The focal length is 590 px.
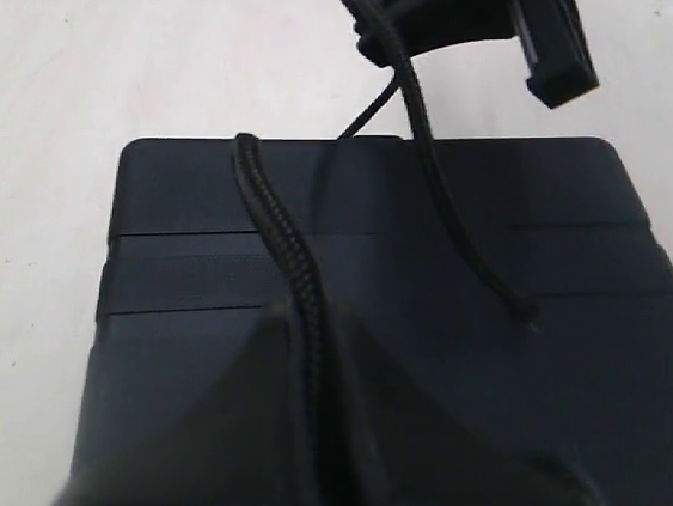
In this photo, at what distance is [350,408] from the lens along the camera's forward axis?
7.7 cm

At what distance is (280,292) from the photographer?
258 mm

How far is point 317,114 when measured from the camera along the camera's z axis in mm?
410

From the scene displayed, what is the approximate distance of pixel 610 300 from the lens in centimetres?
27.0

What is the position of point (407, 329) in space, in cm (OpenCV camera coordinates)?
(3.0, 3.2, 25.3)

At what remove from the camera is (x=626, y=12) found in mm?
508

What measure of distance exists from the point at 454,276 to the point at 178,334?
0.405 ft

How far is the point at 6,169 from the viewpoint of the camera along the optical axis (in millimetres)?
359

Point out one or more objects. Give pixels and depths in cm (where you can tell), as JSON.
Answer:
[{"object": "case", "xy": [560, 267], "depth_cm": 27.8}, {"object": "cord", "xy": [279, 237]}]

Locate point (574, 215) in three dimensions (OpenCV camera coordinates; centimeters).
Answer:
(11.8, -1.9, 29.7)

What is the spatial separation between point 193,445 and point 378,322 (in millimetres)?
191

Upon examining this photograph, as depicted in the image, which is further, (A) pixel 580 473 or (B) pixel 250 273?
(B) pixel 250 273

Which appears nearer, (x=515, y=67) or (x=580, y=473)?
(x=580, y=473)

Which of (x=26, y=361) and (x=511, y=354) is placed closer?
(x=511, y=354)

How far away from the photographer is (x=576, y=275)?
0.28 metres

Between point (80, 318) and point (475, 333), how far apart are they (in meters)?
0.20

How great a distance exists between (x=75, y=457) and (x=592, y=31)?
0.48 m

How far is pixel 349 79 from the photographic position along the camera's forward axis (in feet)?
1.42
